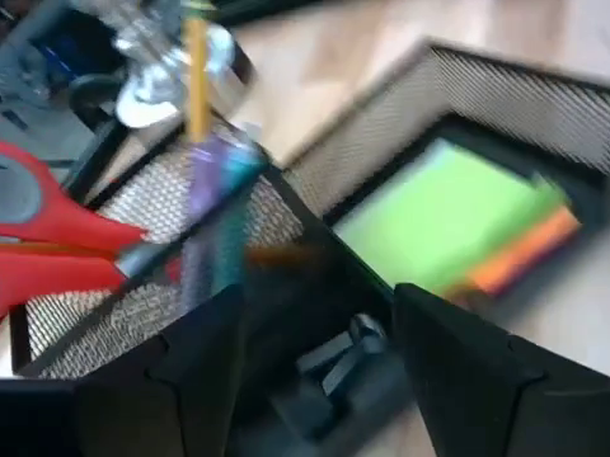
(1) The pencil located at (195,69) nearer to the lens than the surface at (245,424)? (yes/no)
Solution: yes
(2) Tell me the distance between the camera and the surface at (226,298). I need it in inches. Round it. Answer in a sentence.
Solution: The range from the camera to the surface at (226,298) is 4 inches.
(3) I want to know how far the surface at (17,267) is from the camera. I need it in inches. Round it. Answer in a sentence.
Solution: The scene depth at the surface at (17,267) is 5 inches.
